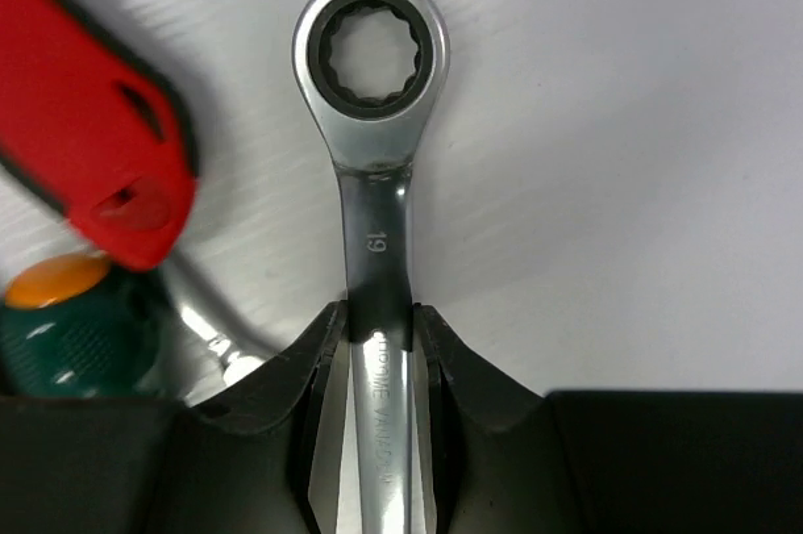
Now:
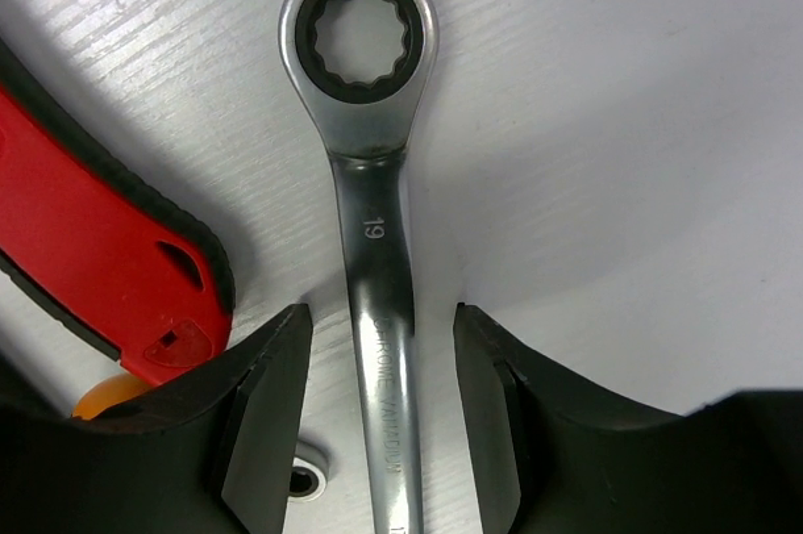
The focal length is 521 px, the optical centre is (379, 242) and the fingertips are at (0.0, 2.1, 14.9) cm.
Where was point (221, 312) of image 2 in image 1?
[184, 172]
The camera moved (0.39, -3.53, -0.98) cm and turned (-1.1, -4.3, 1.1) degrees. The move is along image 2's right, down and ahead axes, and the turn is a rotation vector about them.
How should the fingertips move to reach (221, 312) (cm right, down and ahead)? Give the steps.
In image 1: (184, 172)
Lens distortion: small
With the camera's turn undone = (184, 172) rotated by (1.1, 4.3, -1.1) degrees = (226, 167)
Disparity in y = 167 - 312 = -145 px
Pixels from centre = 167 - 242 = -75 px
Depth = (focal length × move down - pixels from centre × move ahead) / disparity = (521 × (-3.53) - (-75) × (-0.98)) / (-145) = (-1839.13 - 73.5) / (-145) = -1912.63 / (-145) = 13.2 cm
Right of the camera = (x - centre x) × depth / focal length = (221 - 379) × 13.2 / 521 = -4.0 cm
Down from the camera = (y - centre y) × depth / focal length = (312 - 242) × 13.2 / 521 = 1.8 cm
From the fingertips = (right, down, depth) - fingertips = (-4.0, 1.8, 13.2) - (0.0, 2.1, 14.9) = (-4.0, -0.3, -1.7) cm
Between the fingers? maybe
